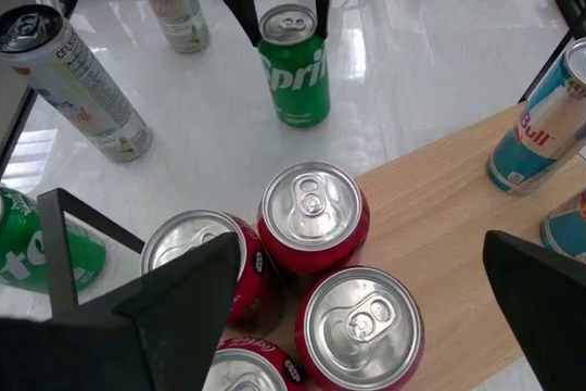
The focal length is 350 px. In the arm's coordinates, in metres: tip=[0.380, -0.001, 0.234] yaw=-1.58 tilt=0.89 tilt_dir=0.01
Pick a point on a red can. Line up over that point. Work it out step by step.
Red can: at (358, 326)
Spot straight below the gripper: (355, 308)
Offset right in the image: about 0.001 m
Offset up in the image: about -0.008 m
Image right, in the arm's axes = (cos(yaw), sin(yaw)) = (cos(-1.58), sin(-1.58)) = (-0.009, -1.000)
Image up, in the arm's axes = (-sin(yaw), cos(yaw)) = (1.000, -0.009)
Move = offset right * image right + offset up * image up = 0.001 * (-0.009, -1.000) + (-0.008) * (1.000, -0.009) = (-0.008, -0.001) m
New position = tip + move = (0.380, -0.001) + (-0.008, -0.001) = (0.372, -0.002) m
Distance to move = sqrt((-0.008)^2 + (-0.001)^2) = 0.008 m
Lined up to begin with (within 0.02 m)? 0.008 < 0.02, so yes
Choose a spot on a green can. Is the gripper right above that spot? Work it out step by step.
Green can: at (291, 47)
Spot straight below the gripper: (355, 308)
Offset right in the image: about -0.048 m
Offset up in the image: about 0.226 m
Image right, in the arm's axes = (cos(yaw), sin(yaw)) = (cos(-1.58), sin(-1.58)) = (-0.009, -1.000)
Image up, in the arm's axes = (-sin(yaw), cos(yaw)) = (1.000, -0.009)
Move = offset right * image right + offset up * image up = -0.048 * (-0.009, -1.000) + 0.226 * (1.000, -0.009) = (0.226, 0.046) m
New position = tip + move = (0.380, -0.001) + (0.226, 0.046) = (0.606, 0.045) m
Distance to move = sqrt(0.226^2 + 0.046^2) = 0.231 m
Lined up (within 0.02 m)? 0.231 >= 0.02, so no
